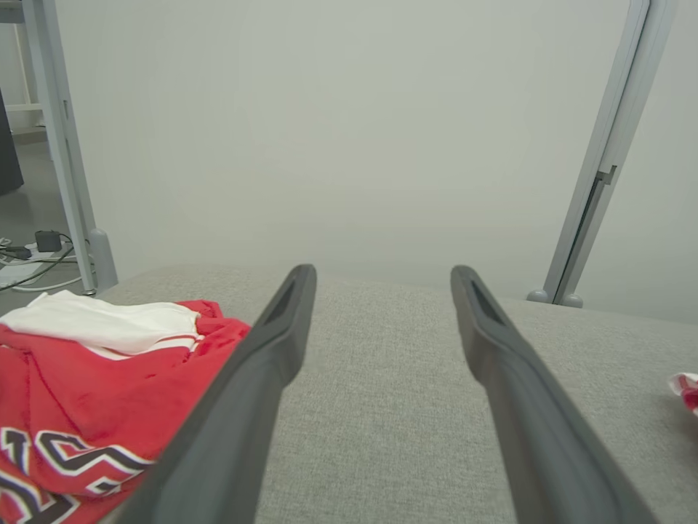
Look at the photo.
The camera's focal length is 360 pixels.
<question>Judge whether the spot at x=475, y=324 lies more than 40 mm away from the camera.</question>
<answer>Yes.</answer>
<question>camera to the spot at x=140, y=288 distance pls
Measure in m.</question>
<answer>I'd say 0.425 m.</answer>
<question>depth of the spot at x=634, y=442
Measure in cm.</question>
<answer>22.1 cm or so.</answer>
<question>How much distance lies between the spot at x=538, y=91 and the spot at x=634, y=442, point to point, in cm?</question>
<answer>roughly 52.4 cm</answer>
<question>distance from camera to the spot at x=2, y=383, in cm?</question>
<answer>Estimated at 21.1 cm.</answer>
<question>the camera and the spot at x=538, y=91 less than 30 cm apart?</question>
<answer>No.</answer>
